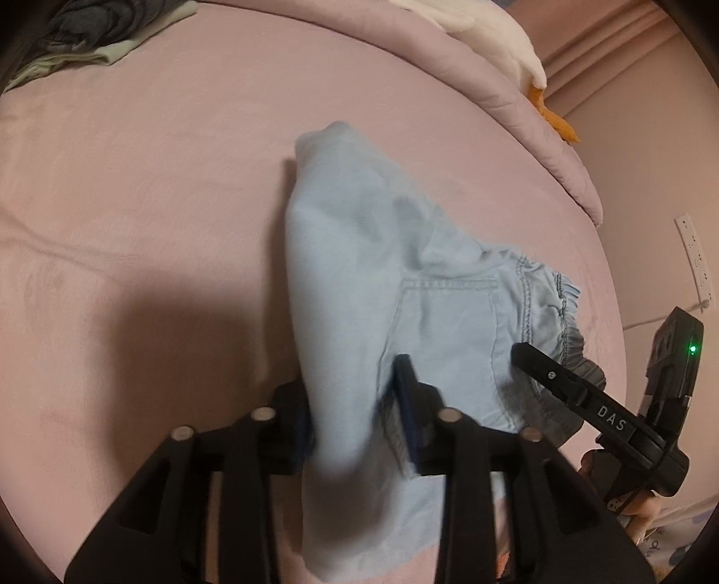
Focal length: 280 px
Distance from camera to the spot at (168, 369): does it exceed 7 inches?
No
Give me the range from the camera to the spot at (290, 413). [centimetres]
8.0 centimetres
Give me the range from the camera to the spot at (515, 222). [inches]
11.5 inches
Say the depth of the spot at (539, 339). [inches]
7.4 inches
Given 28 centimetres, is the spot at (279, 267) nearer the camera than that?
Yes
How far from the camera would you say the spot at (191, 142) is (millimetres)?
130 millimetres
